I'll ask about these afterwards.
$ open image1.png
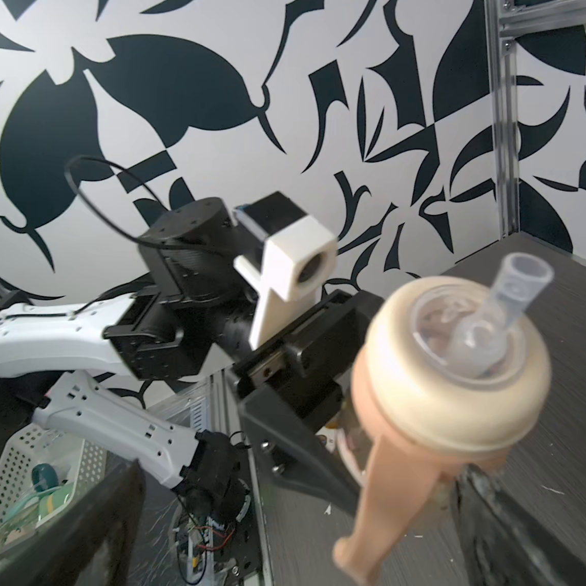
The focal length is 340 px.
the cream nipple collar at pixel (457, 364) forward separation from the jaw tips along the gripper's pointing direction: 21 mm
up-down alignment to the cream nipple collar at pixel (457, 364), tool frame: Up 20 mm
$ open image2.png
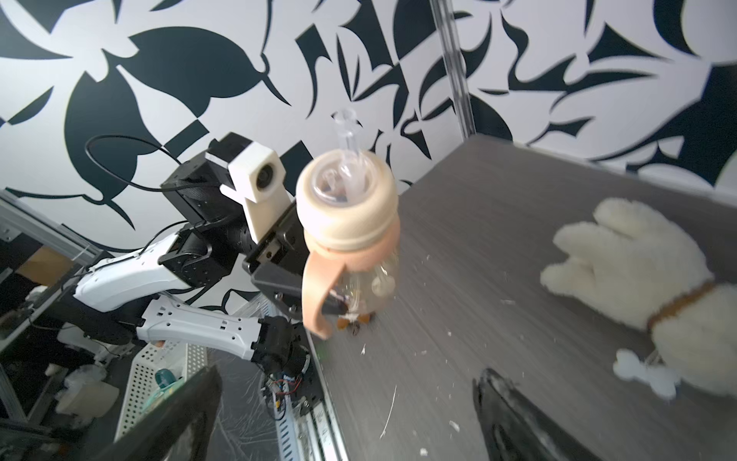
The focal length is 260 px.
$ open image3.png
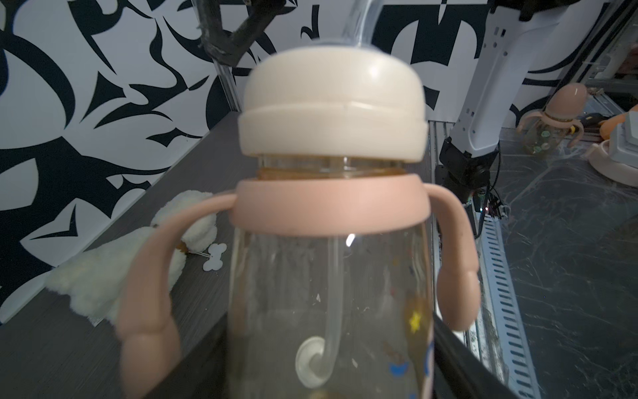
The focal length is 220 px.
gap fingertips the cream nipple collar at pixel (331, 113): 81 mm
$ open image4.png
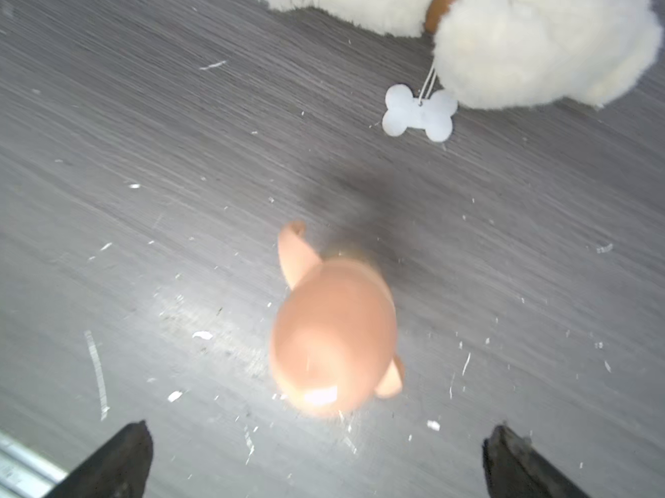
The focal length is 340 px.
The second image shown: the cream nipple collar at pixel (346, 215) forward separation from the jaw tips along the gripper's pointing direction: 51 mm
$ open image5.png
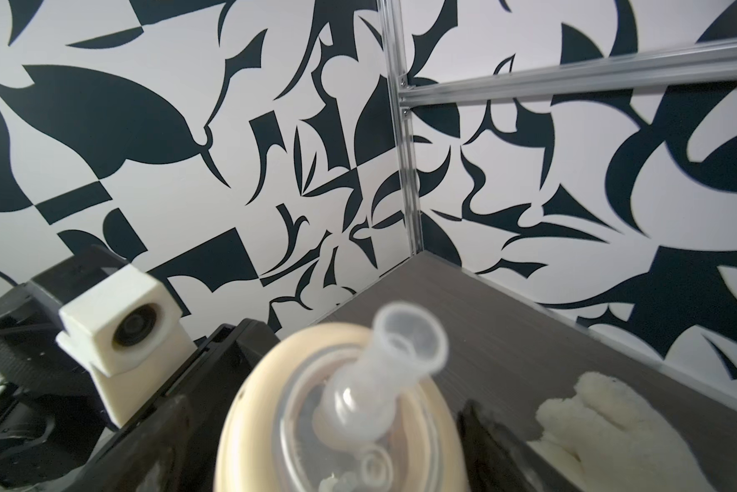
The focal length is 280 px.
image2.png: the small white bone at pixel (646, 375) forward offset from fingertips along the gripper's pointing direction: 157 mm
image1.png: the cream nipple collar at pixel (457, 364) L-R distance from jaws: Right 45 mm
